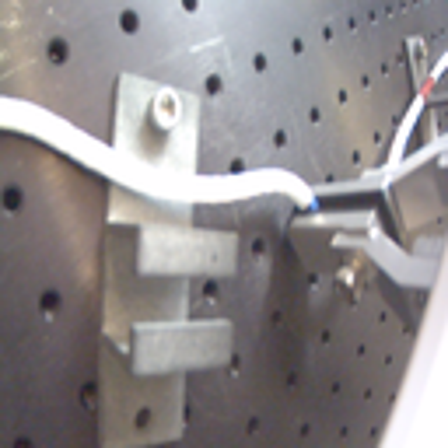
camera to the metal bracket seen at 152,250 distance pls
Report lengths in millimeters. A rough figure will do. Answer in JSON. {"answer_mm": 83}
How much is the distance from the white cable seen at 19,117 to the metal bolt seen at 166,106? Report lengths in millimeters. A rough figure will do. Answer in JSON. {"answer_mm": 44}
